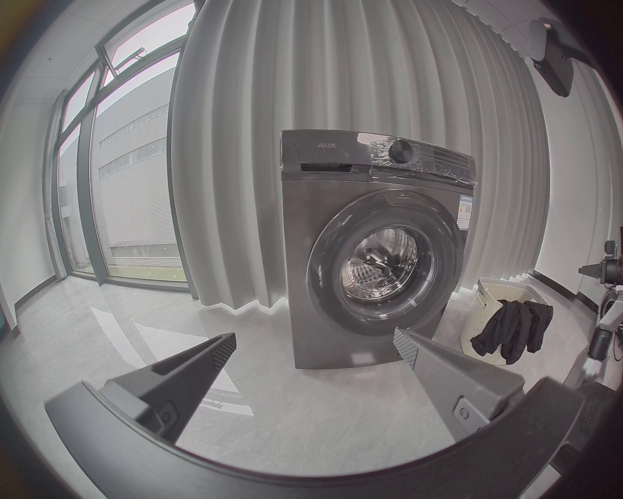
The extra depth of the surface at (165, 237) over the surface at (419, 187) is 28 inches.
Measured from the camera, the surface at (197, 250) sits behind the surface at (322, 402) by 16 inches.
The nearer to the camera, of the surface at (304, 388) and the surface at (162, 307), is the surface at (304, 388).
The depth of the surface at (320, 165) is 15 inches.
The segment joining the surface at (304, 388) and the surface at (419, 187) has a length of 31 inches.
As the crow flies, the surface at (165, 237) to the surface at (197, 250) is 21 inches.
